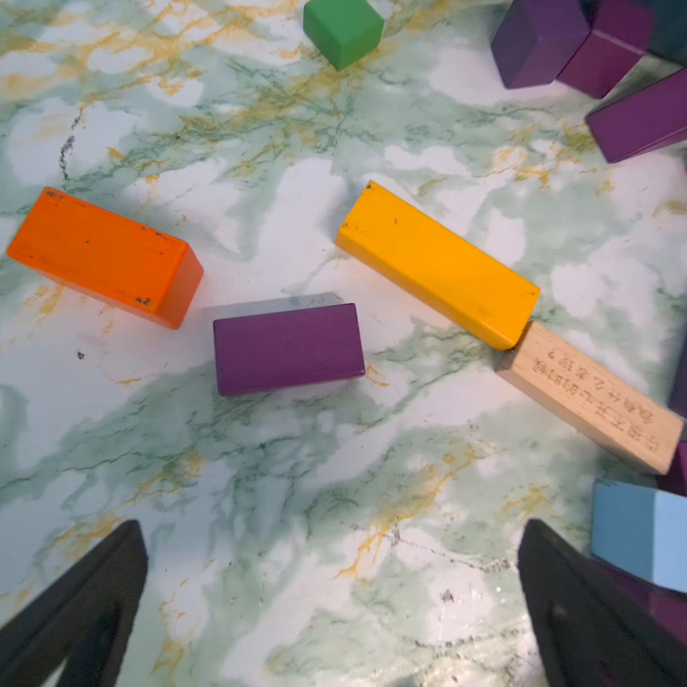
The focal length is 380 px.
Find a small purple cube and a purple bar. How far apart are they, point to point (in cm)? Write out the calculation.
Small purple cube: at (612, 48), depth ~ 19.7 cm
Purple bar: at (296, 347), depth ~ 15.7 cm
Difference across the image ~ 21.2 cm
Depth difference = 19.7 - 15.7 = 4.0 cm
Straight-line distance = sqrt(difference across the image**2 + depth difference**2) = sqrt(21.2**2 + 4.0**2) = 21.6 cm
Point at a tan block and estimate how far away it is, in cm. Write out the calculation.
Position in the image: (635, 427)
Opposite edges: (515, 347), (673, 454)
Size in the image = sqrt((673 - 515)**2 + (454 - 347)**2) = 191 px
Physical size ~ 7.7 cm
Depth = focal length * physical size / size in the image = 380 * 7.7 / 191 = 15.3 cm
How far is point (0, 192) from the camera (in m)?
0.175
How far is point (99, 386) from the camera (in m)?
0.161
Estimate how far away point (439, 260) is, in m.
0.172
